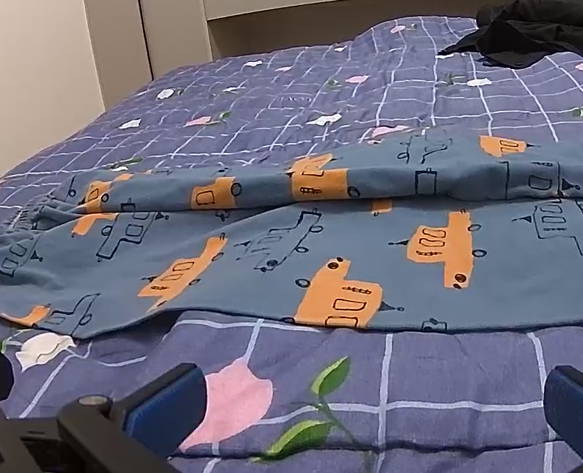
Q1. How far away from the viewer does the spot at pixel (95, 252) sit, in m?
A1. About 0.423 m.

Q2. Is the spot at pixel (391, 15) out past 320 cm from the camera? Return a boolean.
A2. False

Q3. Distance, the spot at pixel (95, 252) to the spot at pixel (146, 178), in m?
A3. About 0.082 m.

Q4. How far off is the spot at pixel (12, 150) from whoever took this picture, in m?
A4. About 1.677 m.

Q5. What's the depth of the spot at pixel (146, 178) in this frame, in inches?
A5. About 18.1 in.

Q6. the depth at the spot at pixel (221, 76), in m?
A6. About 1.208 m.

